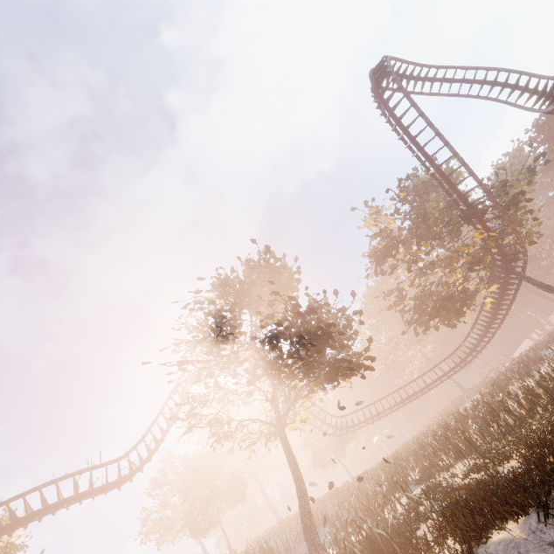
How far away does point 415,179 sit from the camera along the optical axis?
96.3 ft

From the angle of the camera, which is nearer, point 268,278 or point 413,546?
point 413,546

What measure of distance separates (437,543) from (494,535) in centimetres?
143

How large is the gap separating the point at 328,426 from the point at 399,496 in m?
18.3

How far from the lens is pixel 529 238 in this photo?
25.6 metres

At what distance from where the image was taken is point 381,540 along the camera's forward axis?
8.32 metres

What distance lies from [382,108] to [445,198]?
925cm

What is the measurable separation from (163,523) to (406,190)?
2233 inches

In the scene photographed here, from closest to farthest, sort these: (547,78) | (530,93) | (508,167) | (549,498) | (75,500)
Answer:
(549,498) → (75,500) → (547,78) → (530,93) → (508,167)

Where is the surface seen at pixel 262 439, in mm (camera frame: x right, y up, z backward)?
(-808, -9193, -15855)

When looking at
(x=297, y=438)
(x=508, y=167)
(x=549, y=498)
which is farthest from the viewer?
(x=508, y=167)

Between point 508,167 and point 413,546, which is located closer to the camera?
point 413,546

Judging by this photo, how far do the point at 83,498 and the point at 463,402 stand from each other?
5137 cm

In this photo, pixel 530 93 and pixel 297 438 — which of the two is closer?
pixel 530 93

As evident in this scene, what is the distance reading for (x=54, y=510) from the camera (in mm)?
18951

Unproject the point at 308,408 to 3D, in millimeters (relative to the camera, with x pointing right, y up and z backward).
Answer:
(2094, -8606, -18291)

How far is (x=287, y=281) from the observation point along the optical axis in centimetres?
1803

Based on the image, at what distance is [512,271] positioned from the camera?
76.1 ft

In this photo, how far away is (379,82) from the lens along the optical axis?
20.9 m

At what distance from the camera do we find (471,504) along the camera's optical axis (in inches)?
285

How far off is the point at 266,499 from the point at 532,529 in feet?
170

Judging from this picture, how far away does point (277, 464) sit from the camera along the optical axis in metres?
58.2

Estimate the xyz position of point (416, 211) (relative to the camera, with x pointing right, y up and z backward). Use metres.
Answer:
(12.23, 5.76, -24.52)
